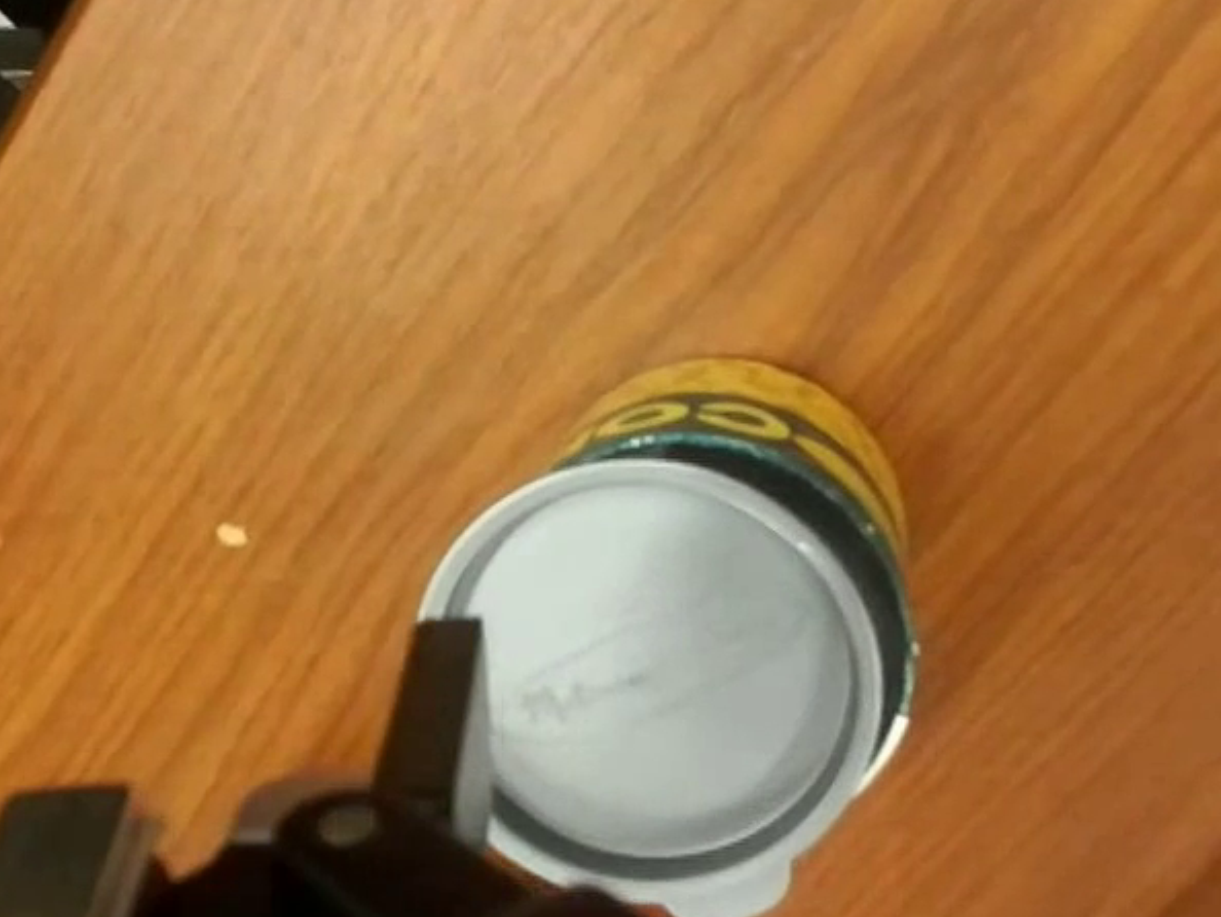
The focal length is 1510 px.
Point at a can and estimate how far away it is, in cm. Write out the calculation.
Position in the image: (683, 574)
Edge pixels: (507, 496), (867, 783)
Span in the image = √((867 − 507)² + (783 − 496)²) = 460 px
True span ≈ 6.5 cm
Depth = focal length × true span / span in the image = 1510 × 6.5 / 460 = 21.3 cm
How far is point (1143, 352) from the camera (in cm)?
24.6
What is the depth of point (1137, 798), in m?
0.268
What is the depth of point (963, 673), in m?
0.267
